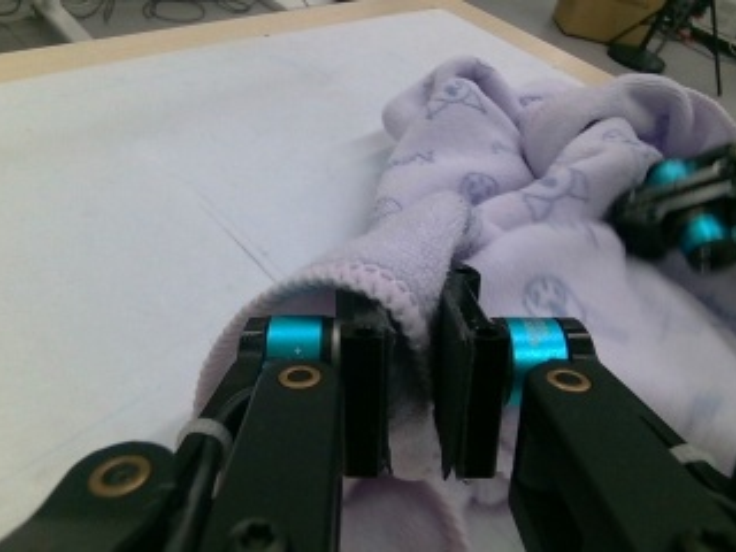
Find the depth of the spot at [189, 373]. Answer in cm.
16.3 cm
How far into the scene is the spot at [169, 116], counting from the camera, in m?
0.261 m
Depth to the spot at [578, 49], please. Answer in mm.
2351 mm
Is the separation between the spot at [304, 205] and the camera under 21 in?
yes
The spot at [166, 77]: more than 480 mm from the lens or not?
no
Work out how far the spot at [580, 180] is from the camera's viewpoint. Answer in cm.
18.8 cm
